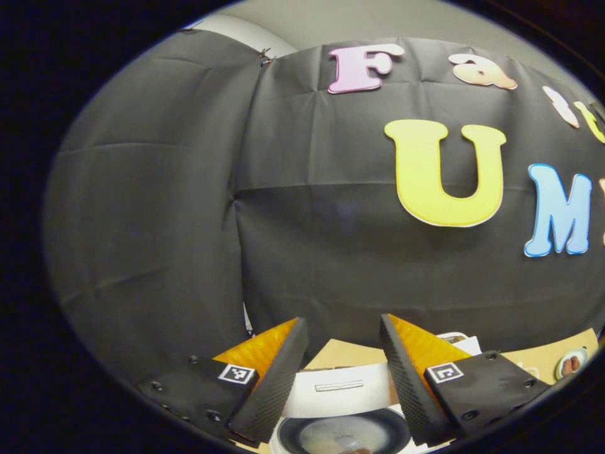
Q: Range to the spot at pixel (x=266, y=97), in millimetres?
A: 688mm.
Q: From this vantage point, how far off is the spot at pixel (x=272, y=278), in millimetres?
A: 692mm.
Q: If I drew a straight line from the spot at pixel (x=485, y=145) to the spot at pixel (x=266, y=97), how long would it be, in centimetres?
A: 83.6cm.
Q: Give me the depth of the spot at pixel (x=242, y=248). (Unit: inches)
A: 29.5in.
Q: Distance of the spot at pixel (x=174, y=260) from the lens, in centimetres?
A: 52.8cm.
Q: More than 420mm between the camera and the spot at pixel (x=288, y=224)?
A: Yes.
